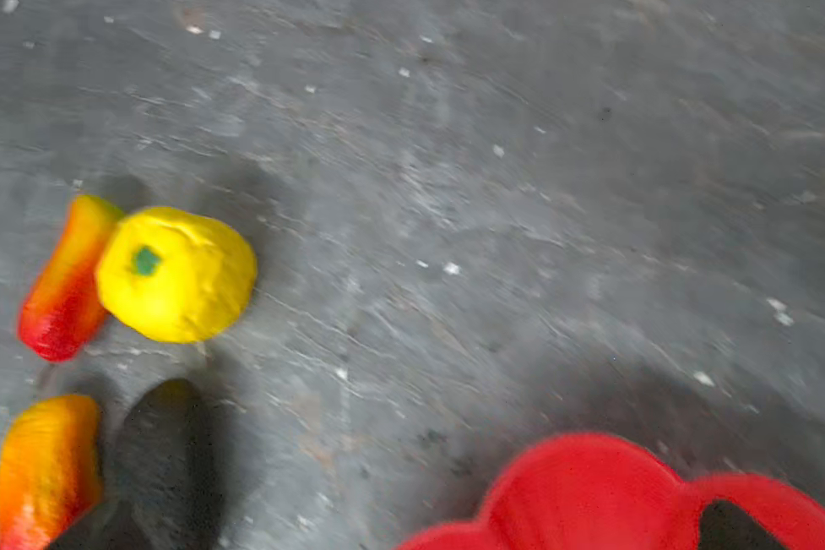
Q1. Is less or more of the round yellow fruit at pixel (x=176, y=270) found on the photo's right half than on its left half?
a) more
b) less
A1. b

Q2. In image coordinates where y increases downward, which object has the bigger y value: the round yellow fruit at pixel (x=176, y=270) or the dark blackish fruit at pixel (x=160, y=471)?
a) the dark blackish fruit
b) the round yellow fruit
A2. a

